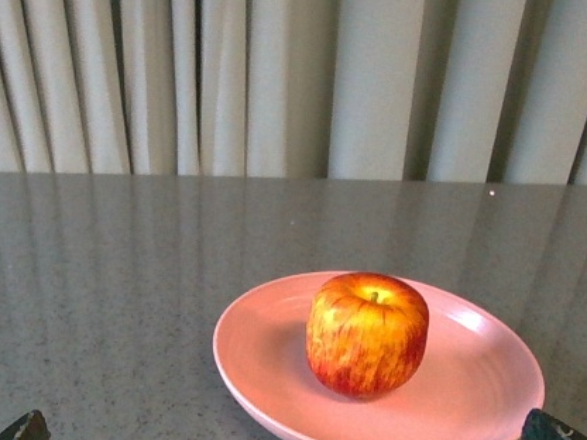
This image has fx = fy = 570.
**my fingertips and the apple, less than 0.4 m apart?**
Yep

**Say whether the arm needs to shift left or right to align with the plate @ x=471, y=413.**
right

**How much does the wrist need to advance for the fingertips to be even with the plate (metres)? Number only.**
0.170

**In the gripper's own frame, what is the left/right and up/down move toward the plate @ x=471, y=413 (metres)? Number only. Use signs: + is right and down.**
0.134, 0.150

